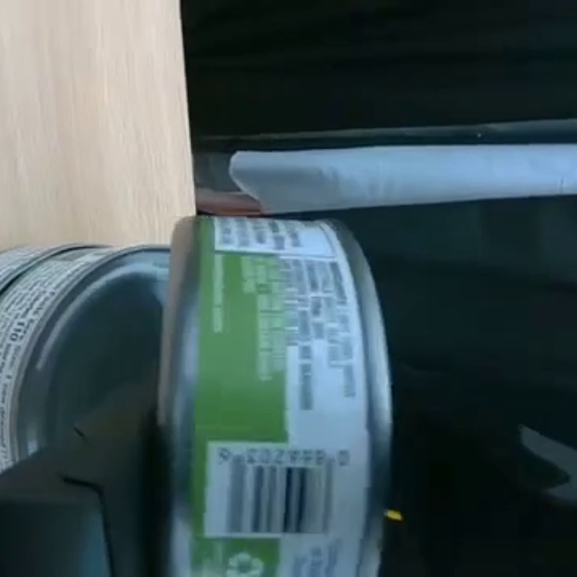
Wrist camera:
Question: Looking at this photo, what's the depth of the plain-lidded tin seen at (276,382), in mm? Digits only.
Answer: 79

